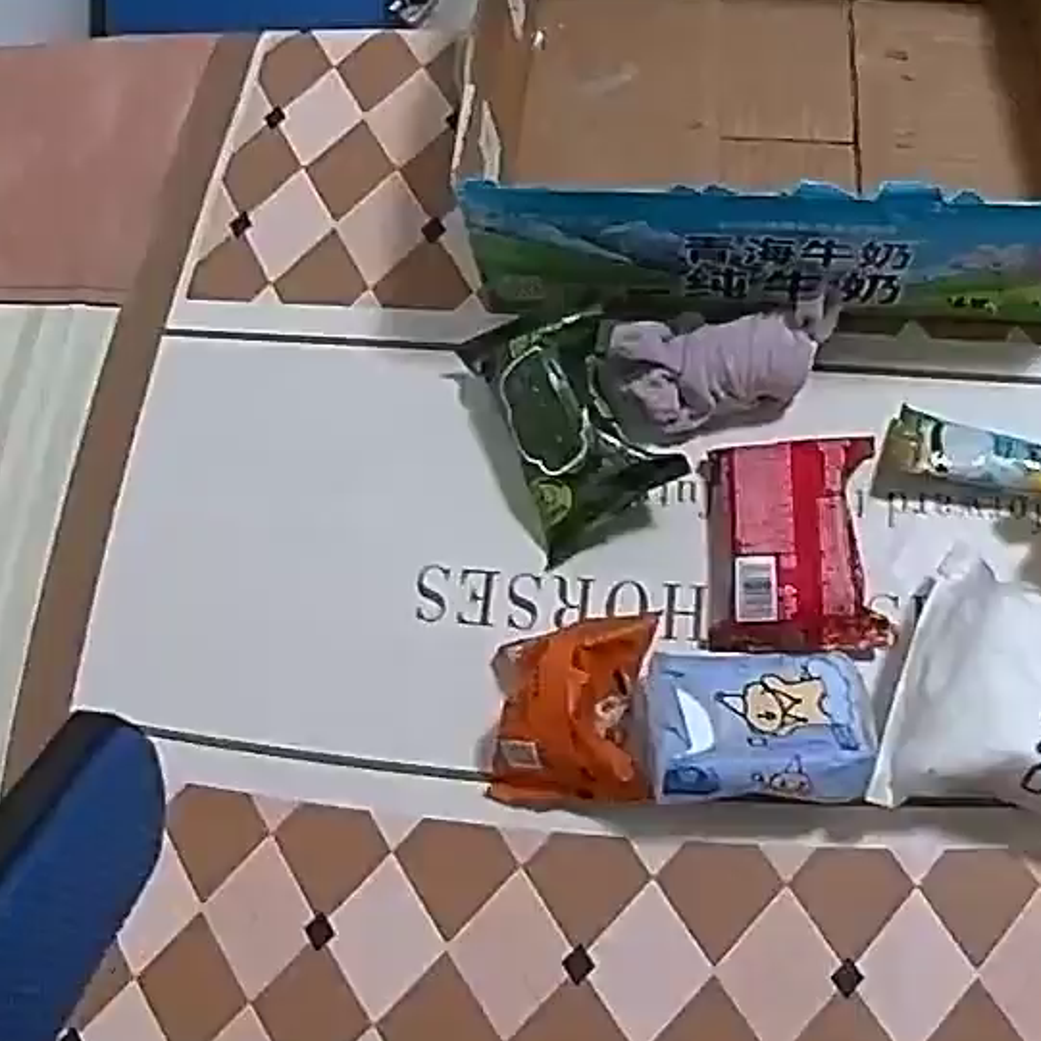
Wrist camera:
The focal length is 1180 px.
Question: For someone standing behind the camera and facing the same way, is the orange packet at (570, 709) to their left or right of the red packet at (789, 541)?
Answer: left

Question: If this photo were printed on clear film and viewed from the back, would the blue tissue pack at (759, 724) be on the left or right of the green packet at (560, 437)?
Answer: left

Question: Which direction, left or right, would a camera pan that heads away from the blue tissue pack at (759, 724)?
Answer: left

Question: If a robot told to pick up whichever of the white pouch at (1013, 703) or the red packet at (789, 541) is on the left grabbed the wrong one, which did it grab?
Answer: the white pouch

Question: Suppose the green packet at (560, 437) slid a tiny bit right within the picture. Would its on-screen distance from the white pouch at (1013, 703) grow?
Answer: no

